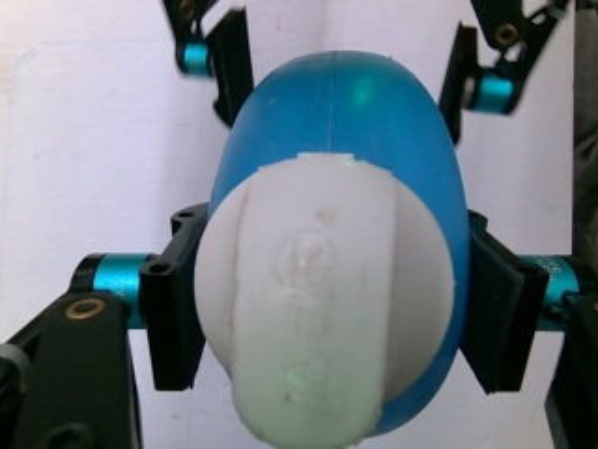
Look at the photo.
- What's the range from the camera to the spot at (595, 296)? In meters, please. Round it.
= 0.07
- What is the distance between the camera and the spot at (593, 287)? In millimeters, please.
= 82
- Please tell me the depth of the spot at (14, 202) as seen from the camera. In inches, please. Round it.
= 14
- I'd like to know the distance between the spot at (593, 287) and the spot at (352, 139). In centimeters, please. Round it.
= 6
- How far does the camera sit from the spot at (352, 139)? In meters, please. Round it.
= 0.08
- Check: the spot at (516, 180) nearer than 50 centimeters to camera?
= yep
